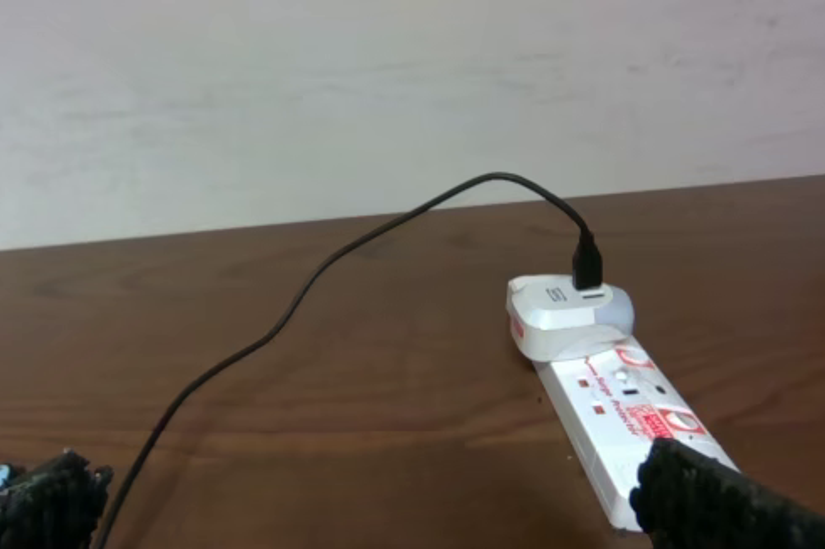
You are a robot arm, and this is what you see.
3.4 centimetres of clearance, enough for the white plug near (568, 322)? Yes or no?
no
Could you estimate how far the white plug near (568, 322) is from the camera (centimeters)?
31.9 centimetres
